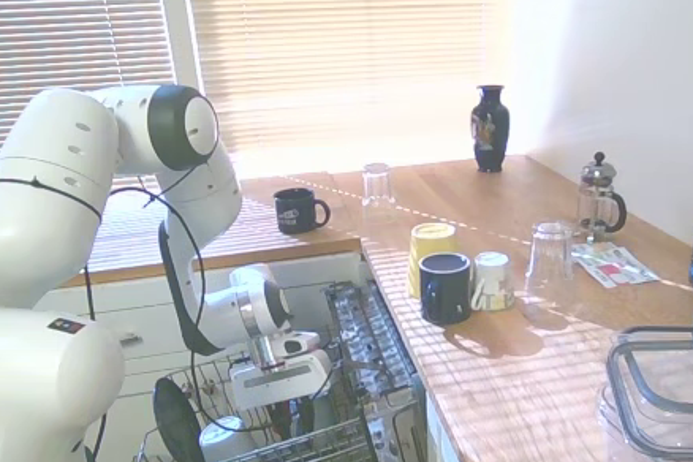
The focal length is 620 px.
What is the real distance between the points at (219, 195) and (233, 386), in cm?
44.2
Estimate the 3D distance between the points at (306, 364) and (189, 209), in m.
0.379
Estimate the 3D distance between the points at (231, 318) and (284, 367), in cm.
16.7
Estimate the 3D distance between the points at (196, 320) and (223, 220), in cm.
19.9
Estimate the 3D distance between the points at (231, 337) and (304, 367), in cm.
15.6
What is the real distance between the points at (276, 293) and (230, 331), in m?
0.097
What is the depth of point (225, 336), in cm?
101.8
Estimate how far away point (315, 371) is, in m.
1.103
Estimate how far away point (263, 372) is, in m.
1.142
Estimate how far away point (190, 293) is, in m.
0.978
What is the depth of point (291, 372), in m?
1.123
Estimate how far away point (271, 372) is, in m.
1.137
